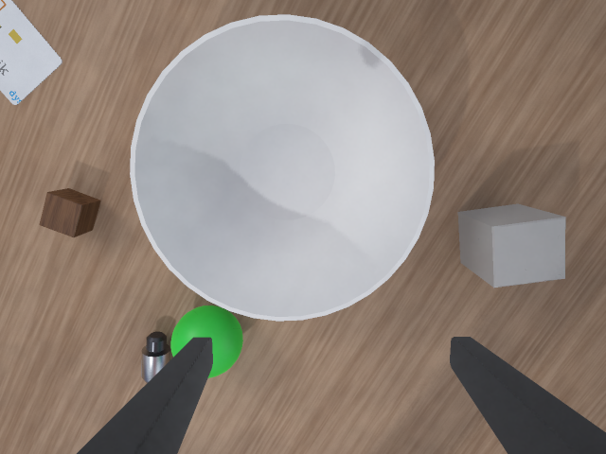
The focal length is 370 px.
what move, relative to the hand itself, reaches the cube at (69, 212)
Relative to the gripper's fingertips, the cube at (69, 212) is positioned 7.4 inches left, 1.2 inches up and 6.2 inches forward.
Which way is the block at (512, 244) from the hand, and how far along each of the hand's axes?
The three-part move needed to put the fingertips on the block at (512, 244) is 5.2 inches right, 0.5 inches up and 4.9 inches forward.
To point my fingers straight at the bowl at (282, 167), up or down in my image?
In image space, the end effector points at the bowl after moving up.
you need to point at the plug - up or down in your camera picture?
In the camera picture, the vertical way to aim at the plug is down.
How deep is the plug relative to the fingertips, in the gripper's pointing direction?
Along the tool axis, the plug sits beyond the tool tip by 6.7 inches.
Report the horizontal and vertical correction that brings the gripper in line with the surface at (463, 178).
To point right at the surface at (463, 178), I need to shift 4.7 inches right and 2.2 inches up.
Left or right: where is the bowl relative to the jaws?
Aligning the TCP with the bowl requires a shift to the left.
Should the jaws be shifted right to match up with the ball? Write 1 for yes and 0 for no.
0
